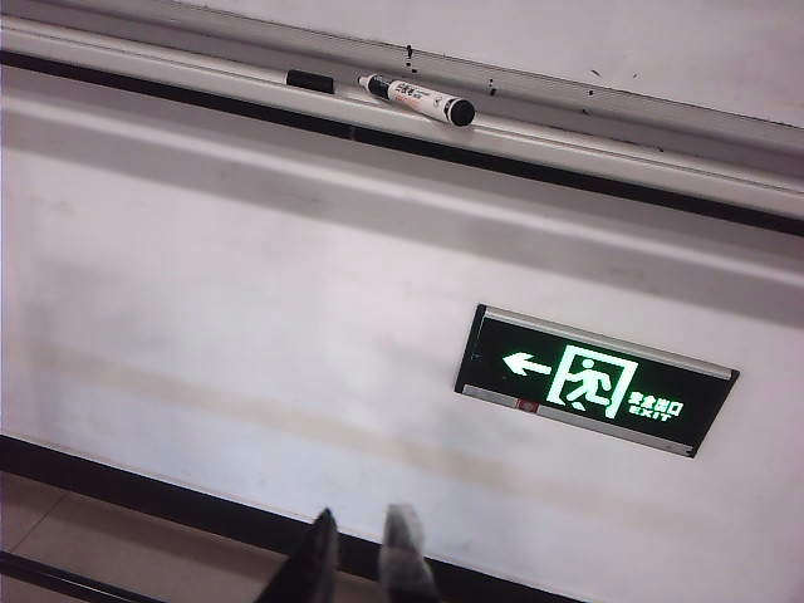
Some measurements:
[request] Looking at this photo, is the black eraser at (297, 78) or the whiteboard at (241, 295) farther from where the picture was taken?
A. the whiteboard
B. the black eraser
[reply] A.
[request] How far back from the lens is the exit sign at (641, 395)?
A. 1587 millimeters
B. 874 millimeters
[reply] B.
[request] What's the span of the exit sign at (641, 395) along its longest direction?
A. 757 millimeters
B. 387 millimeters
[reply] B.
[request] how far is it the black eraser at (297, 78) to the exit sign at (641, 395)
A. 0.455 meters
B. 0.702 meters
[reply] B.
